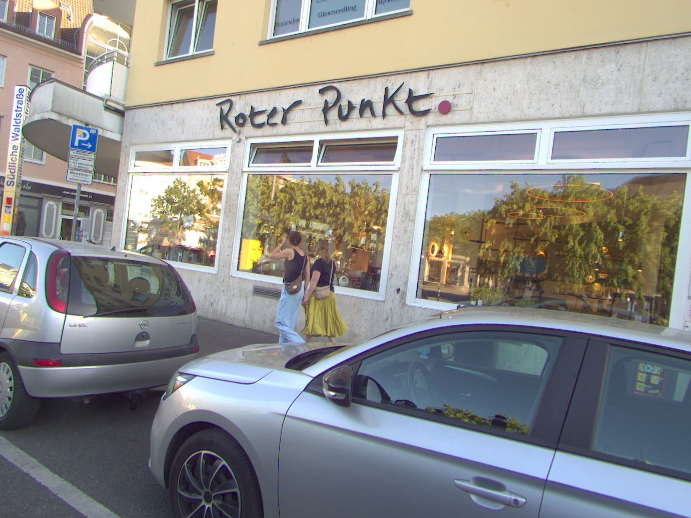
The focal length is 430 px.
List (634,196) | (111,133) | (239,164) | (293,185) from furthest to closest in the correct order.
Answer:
(293,185) > (634,196) > (111,133) > (239,164)

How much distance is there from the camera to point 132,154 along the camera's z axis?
9.98 metres

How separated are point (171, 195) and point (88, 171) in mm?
3651

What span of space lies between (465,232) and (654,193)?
411 cm

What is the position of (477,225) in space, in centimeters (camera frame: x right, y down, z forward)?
(347, -85, 1135)

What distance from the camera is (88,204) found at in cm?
2483

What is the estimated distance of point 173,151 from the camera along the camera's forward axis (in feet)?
30.0

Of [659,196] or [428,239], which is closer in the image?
[428,239]

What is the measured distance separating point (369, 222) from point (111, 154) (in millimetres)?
7537

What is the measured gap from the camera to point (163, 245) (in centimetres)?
947

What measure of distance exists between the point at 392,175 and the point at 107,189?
24.2 metres

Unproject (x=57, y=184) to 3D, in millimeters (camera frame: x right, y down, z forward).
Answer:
(-16299, -4043, 23705)

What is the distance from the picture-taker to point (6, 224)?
596 inches

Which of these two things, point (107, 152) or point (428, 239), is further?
point (107, 152)

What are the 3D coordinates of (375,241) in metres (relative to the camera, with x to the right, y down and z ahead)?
(1.93, -1.06, 27.75)

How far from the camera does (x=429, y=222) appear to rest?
6759 millimetres

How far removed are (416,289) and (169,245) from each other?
5.96 meters

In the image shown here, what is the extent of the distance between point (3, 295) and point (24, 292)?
0.23 m

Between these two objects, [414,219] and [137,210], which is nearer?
[414,219]

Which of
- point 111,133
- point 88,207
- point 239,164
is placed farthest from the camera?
point 88,207

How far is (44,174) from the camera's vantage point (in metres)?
23.3

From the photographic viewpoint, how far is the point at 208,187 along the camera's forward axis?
50.6ft

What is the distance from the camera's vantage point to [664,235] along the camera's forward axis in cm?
745
